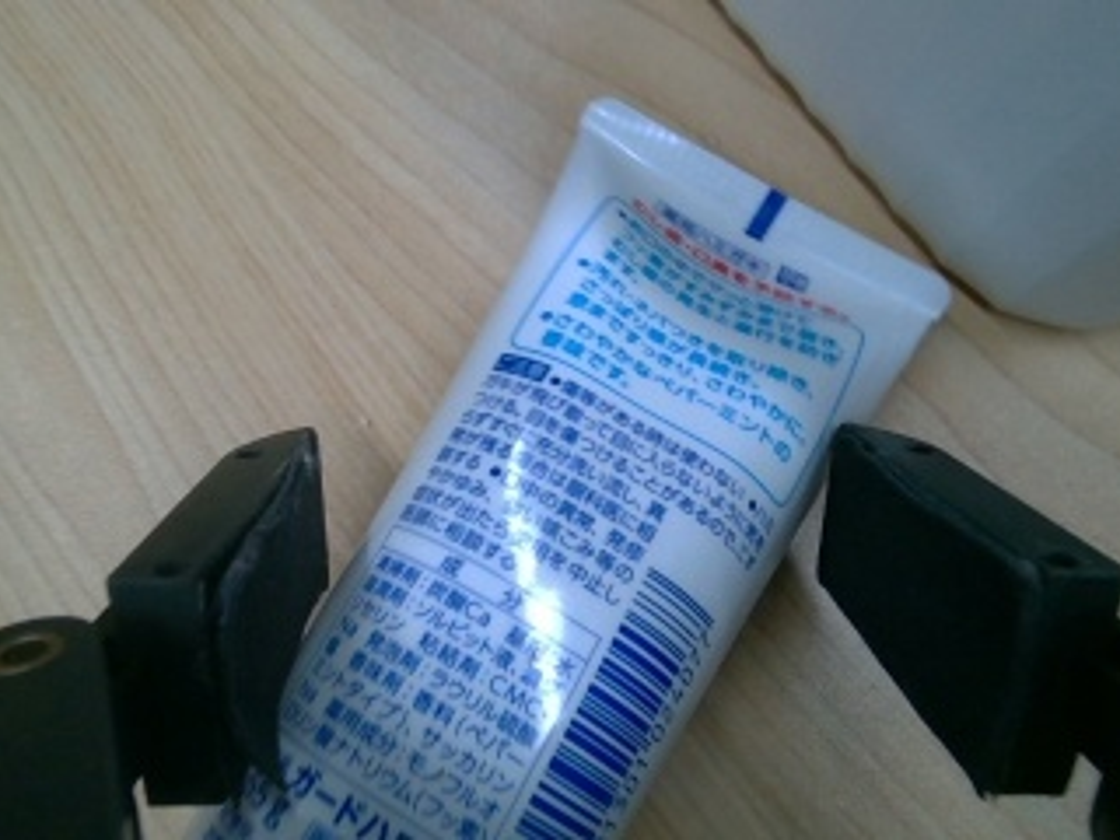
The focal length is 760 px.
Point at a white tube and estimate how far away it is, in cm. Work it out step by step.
Pixel: (708, 323)
Endpoints: (410, 466), (729, 635)
Span in the image = sqrt((729 - 410)^2 + (635 - 466)^2) = 361 px
True span ≈ 4.4 cm
Distance from the camera = focal length * true span / span in the image = 760 * 4.4 / 361 = 9.3 cm
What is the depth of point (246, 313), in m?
0.122
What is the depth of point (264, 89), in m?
0.133
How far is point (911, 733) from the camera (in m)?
0.106
